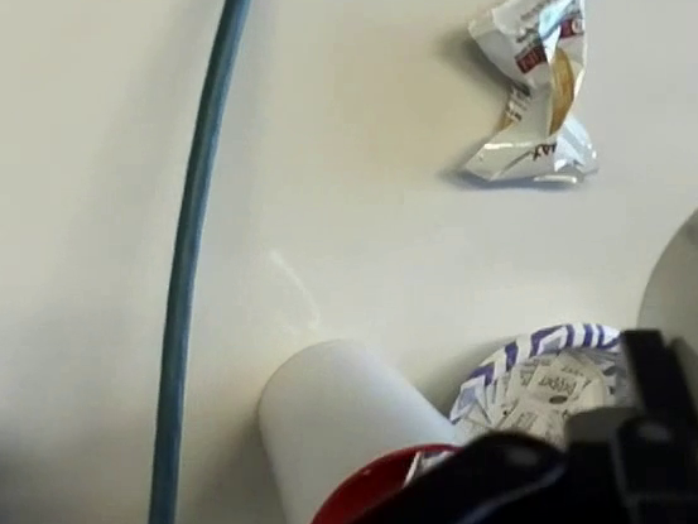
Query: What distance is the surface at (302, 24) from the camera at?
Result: 39 cm
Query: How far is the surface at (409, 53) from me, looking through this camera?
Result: 41 cm
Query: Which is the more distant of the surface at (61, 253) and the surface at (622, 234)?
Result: the surface at (622, 234)
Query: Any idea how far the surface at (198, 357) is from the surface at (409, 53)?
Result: 17 cm
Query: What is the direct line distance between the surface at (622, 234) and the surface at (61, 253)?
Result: 27 cm
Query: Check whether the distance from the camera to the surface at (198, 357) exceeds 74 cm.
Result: no
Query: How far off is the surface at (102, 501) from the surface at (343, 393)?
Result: 13 cm
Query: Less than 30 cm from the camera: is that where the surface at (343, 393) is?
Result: no
